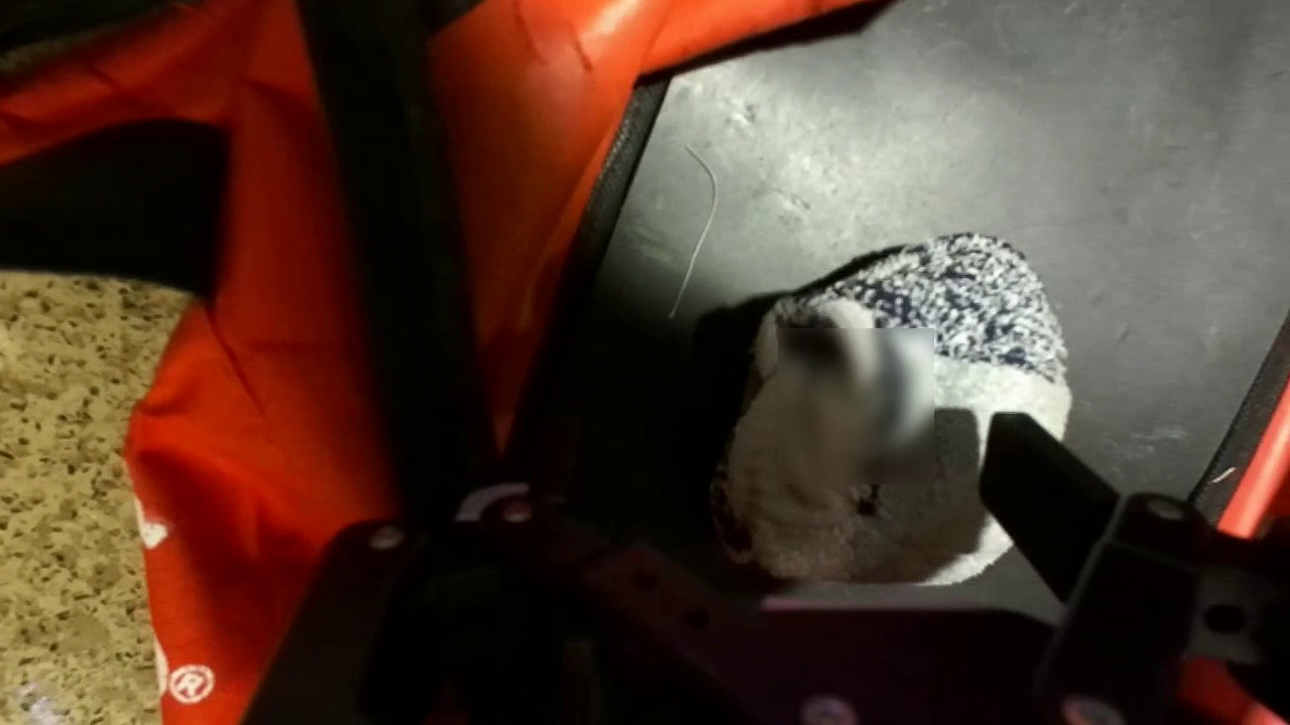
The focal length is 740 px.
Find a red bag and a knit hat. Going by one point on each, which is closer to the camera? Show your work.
Red bag: at (253, 446), depth ≈ 13.8 cm
Knit hat: at (844, 481), depth ≈ 17.0 cm
Comparison: 13.8 < 17.0
Answer: red bag
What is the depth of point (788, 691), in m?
0.07
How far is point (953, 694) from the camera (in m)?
0.08
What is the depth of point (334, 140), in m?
0.13
